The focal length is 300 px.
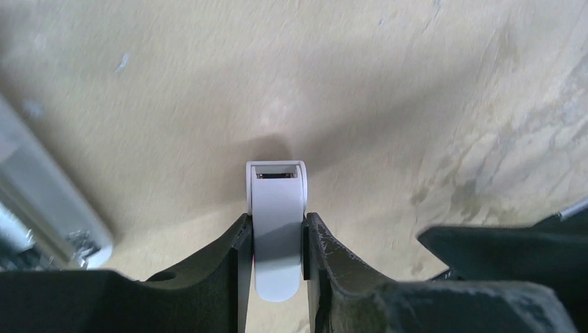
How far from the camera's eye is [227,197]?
0.517 feet

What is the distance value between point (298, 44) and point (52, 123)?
0.106 meters

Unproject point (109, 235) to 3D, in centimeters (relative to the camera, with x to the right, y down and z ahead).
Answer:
(-8.9, 3.1, 13.9)

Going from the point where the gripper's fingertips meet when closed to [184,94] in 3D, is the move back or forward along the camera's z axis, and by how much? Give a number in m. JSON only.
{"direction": "back", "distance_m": 0.021}

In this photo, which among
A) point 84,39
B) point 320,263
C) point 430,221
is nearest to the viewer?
point 320,263

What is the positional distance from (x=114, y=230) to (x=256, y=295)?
0.325ft

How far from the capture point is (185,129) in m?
0.134

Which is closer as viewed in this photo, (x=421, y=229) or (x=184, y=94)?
(x=184, y=94)

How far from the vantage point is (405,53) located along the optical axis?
0.158m

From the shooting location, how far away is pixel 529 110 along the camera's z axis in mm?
216

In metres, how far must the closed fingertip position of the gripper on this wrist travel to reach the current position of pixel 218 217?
0.038

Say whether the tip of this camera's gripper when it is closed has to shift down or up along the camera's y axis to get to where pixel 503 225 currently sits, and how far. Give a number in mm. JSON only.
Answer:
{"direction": "down", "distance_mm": 27}

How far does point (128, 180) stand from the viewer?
135 millimetres

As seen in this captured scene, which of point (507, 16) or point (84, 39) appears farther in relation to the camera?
point (507, 16)

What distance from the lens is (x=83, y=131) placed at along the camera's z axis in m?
0.120

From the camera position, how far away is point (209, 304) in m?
0.060

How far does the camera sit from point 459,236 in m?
0.150

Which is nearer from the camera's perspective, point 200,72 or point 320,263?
point 320,263

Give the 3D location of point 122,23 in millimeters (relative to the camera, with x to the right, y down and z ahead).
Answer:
(-65, -54, 109)

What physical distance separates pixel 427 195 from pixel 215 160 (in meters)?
0.155

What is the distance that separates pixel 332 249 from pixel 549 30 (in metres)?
0.209

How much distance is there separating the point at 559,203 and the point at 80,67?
402 mm

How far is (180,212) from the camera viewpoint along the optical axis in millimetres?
152

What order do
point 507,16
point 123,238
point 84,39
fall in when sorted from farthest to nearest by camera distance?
1. point 507,16
2. point 123,238
3. point 84,39

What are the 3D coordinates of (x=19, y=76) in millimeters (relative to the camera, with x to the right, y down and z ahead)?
(-100, -33, 105)

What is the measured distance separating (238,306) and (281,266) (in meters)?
0.048

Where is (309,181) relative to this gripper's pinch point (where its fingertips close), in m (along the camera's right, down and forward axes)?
(0.014, -0.018, 0.025)
